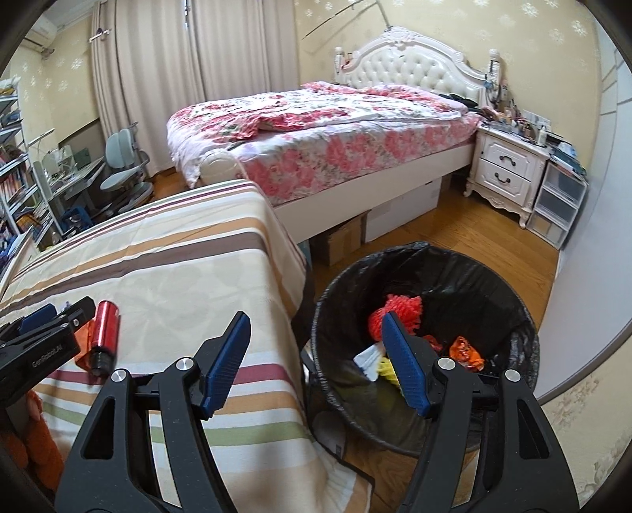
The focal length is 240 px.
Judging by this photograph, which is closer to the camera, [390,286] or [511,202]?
[390,286]

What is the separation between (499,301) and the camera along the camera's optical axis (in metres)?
0.25

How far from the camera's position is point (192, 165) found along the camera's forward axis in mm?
565

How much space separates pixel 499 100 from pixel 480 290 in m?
1.89

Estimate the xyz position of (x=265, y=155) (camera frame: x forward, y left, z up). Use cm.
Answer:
(60.1, 13.7, 26.5)

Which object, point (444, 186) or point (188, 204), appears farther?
point (444, 186)

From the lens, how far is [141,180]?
2.05 metres

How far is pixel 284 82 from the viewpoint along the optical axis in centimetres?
253.8

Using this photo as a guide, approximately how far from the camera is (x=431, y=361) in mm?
76

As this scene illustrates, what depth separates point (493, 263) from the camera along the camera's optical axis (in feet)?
3.34

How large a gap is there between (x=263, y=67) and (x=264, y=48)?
275 millimetres

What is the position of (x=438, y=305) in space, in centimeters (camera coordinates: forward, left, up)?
(31.1, -17.2, -7.2)

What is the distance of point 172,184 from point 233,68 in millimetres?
1509

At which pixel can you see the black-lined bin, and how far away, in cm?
(493, 300), 26.0 cm

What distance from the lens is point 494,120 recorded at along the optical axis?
3.861ft

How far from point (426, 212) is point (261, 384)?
1.47m

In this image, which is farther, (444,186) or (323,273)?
(444,186)

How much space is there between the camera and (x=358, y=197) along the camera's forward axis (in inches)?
35.92
